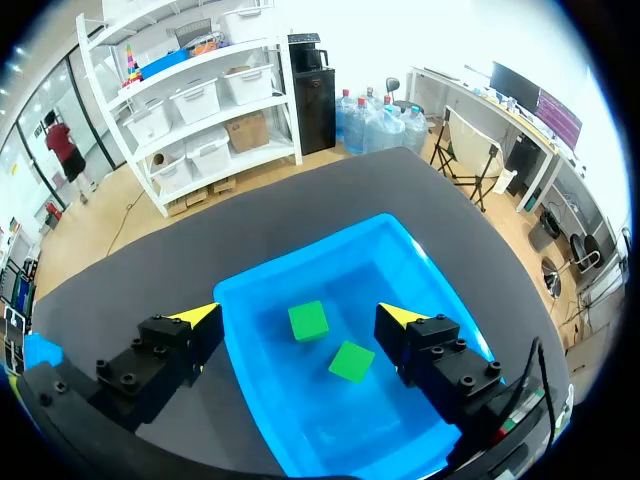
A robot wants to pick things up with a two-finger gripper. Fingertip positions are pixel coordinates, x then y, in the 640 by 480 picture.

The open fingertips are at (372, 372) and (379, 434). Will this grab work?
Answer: No

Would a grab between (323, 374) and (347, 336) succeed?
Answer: Yes

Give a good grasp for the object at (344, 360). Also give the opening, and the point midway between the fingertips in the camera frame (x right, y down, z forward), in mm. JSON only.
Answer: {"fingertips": [[324, 350], [374, 372]], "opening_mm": 52, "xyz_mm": [38, 116, 162]}

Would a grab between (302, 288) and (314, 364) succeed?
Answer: No

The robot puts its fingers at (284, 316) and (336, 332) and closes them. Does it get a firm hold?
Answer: No

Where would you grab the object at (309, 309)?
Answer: [[283, 331], [336, 317]]

